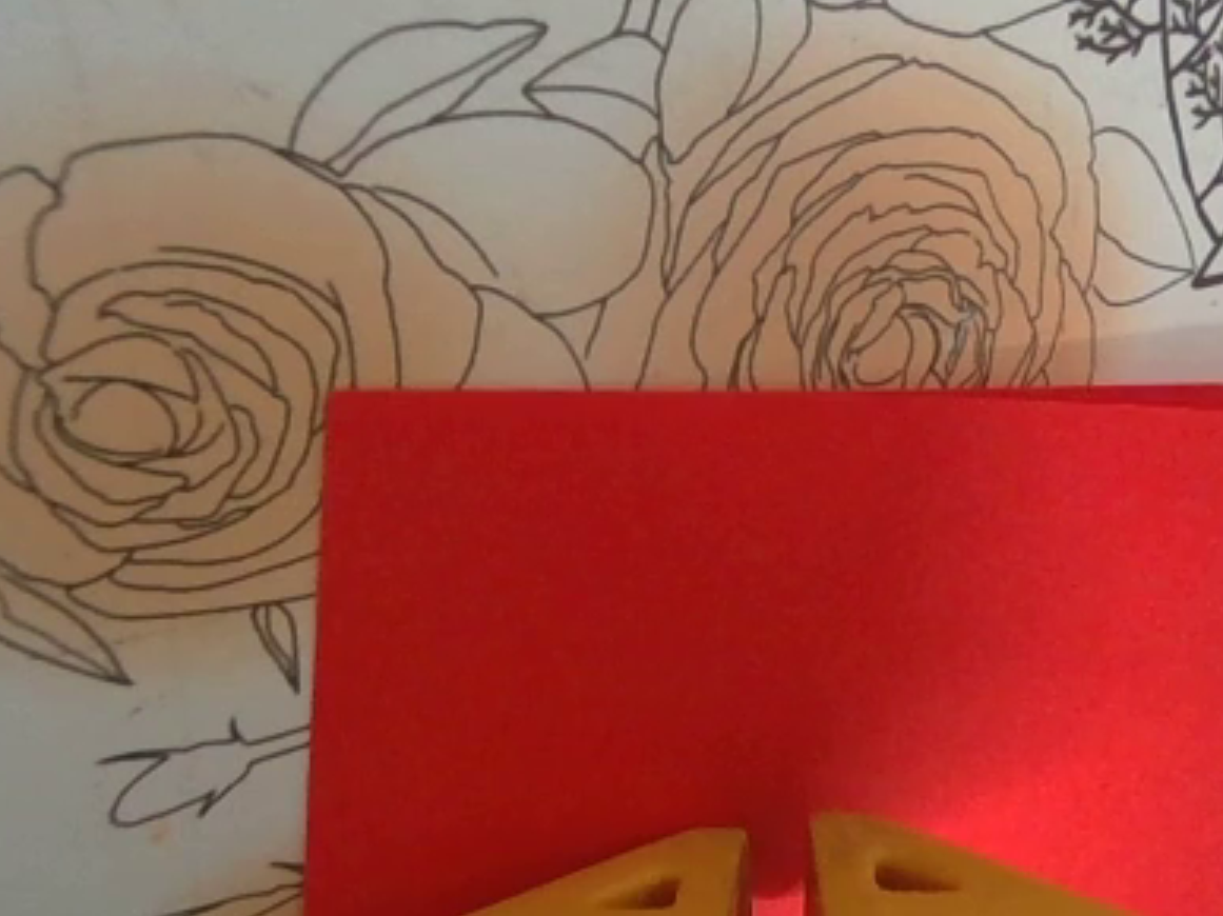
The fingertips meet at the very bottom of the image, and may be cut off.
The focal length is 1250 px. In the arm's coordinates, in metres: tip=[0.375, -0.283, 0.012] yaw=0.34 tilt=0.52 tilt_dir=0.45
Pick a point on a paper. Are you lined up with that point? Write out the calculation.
Paper: pixel (861, 611)
Where the gripper would land: (763, 863)
Gap right in the image ~ 0.006 m
Gap up in the image ~ 0.022 m
Image right, in the arm's axes = (cos(yaw), sin(yaw)) = (cos(0.34), sin(0.34)) = (0.943, 0.333)
Image up, in the arm's axes = (-sin(yaw), cos(yaw)) = (-0.333, 0.943)
Move = gap right * image right + gap up * image up = 0.006 * (0.943, 0.333) + 0.022 * (-0.333, 0.943) = (-0.002, 0.023) m
Goal = tip + move = (0.375, -0.283) + (-0.002, 0.023) = (0.373, -0.260) m
Length of the move = sqrt((-0.002)**2 + 0.023**2) = 0.023 m
Lined up (within 0.02 m)? 0.023 >= 0.02, so no
